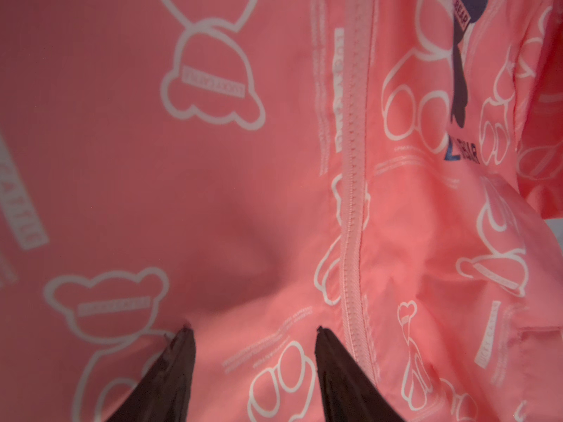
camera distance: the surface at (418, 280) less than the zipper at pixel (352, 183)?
No

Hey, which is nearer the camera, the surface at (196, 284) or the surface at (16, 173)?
The surface at (16, 173)

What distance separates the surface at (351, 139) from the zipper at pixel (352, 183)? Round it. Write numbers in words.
Two centimetres

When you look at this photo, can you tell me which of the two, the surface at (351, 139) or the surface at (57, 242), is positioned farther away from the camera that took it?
The surface at (351, 139)

